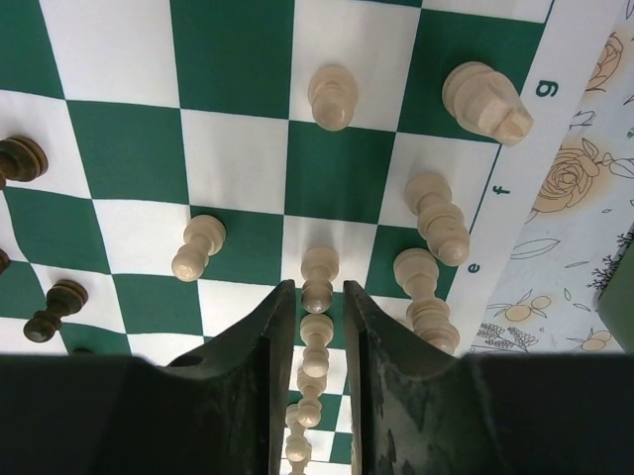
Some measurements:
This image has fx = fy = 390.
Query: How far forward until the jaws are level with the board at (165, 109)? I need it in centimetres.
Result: 3.7 centimetres
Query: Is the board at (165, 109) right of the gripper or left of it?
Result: Left
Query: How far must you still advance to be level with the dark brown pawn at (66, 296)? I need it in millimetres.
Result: 10 millimetres
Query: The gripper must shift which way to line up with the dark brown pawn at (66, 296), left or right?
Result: Left
